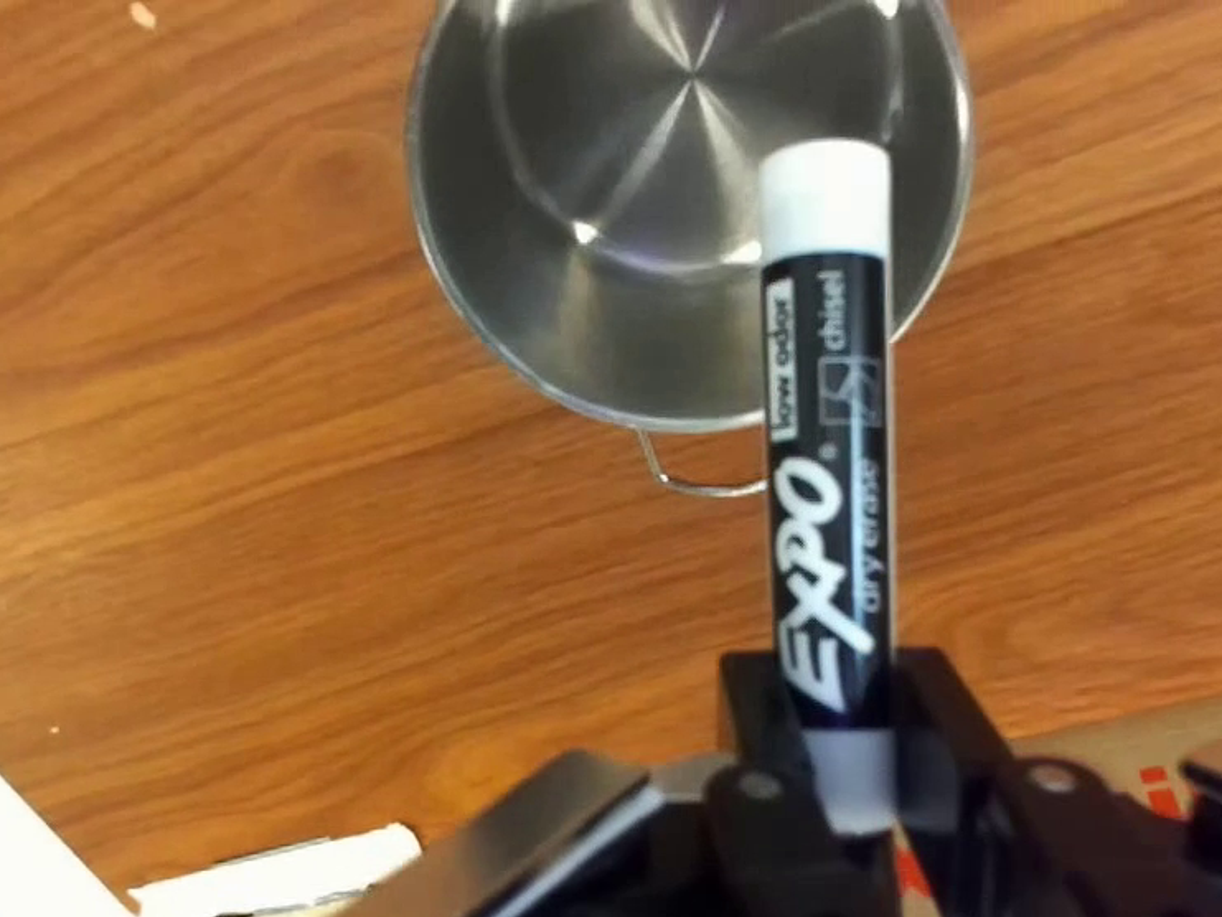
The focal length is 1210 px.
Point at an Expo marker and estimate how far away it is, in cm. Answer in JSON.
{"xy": [830, 413], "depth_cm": 15.7}
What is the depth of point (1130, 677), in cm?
36.1
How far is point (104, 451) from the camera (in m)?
0.35
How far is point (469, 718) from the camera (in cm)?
39.4
